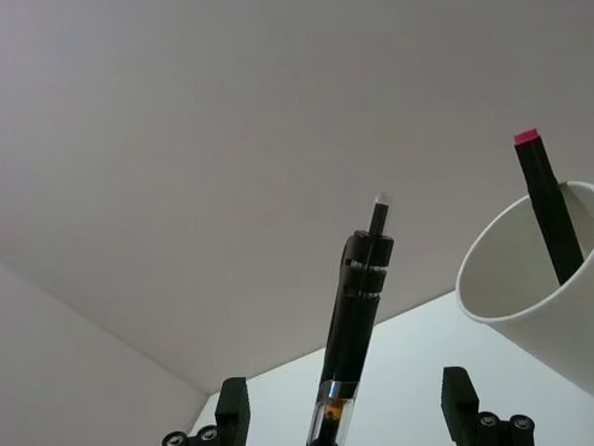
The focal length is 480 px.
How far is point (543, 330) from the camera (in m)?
0.212
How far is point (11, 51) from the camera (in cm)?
42.1
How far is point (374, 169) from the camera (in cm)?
40.3
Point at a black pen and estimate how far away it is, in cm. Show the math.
Location: (365, 257)
Opposite edges: (328, 340), (366, 349)
Span in the image = √((366 − 328)² + (349 − 340)²) = 39 px
True span ≈ 1.2 cm
Depth = focal length × true span ÷ span in the image = 480 × 1.2 ÷ 39 = 14.8 cm
